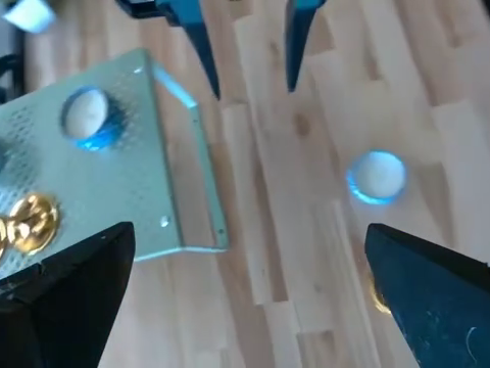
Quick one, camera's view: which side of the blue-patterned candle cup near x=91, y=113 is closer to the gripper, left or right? right
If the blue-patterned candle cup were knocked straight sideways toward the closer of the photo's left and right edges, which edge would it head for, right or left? left
